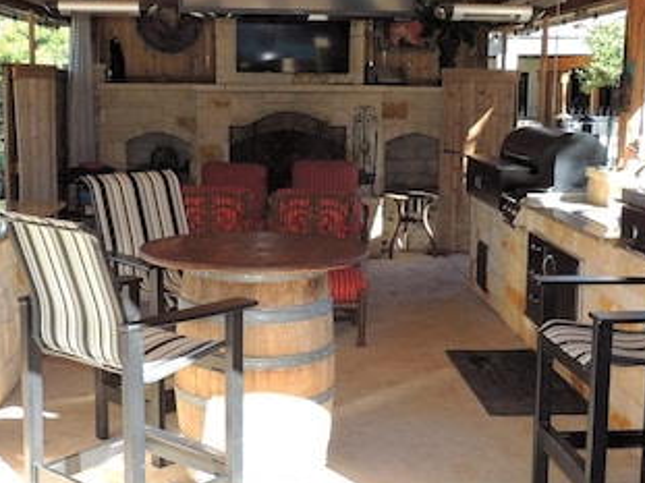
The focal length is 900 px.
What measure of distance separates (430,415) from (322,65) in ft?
19.3

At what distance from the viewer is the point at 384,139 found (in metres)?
9.56

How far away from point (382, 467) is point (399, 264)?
4.36m

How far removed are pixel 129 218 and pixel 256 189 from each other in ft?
10.5

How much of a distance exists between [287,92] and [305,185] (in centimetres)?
250

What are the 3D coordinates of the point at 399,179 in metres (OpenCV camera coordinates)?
(0.84, -0.69, 9.84)

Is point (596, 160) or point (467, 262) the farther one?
point (467, 262)

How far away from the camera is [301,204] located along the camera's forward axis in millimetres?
5096

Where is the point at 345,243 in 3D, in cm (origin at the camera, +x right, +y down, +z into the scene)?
(9, 1, 356)

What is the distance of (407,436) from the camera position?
3.92m

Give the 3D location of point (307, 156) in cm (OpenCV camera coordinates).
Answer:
(-16, -91, 956)

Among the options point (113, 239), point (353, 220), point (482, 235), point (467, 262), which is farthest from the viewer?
point (467, 262)

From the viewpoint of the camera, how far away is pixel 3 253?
406cm

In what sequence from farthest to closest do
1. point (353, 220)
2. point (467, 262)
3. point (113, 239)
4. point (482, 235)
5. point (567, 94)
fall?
point (567, 94) → point (467, 262) → point (482, 235) → point (353, 220) → point (113, 239)

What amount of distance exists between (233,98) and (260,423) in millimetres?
6600

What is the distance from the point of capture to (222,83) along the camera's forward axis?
936 cm

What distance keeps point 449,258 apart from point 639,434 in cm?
500

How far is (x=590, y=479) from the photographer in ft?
9.31

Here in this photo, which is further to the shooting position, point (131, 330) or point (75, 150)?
point (75, 150)

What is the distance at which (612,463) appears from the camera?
367 cm

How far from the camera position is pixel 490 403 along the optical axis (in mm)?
4359

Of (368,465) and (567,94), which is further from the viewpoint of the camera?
(567,94)

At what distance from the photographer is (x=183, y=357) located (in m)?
2.74
